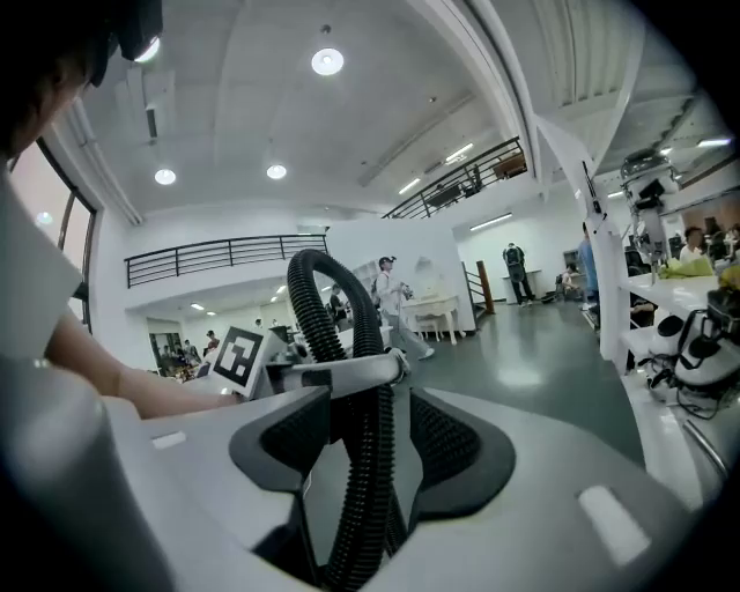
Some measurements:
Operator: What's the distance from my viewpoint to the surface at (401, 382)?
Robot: approx. 199.1cm
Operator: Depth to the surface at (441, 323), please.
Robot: approx. 301.1cm
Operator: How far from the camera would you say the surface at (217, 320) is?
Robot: approx. 617.1cm
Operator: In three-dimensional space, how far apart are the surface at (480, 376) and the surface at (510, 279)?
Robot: approx. 349.6cm
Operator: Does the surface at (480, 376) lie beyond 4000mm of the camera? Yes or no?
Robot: no
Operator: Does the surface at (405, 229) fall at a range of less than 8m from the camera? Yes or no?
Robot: yes
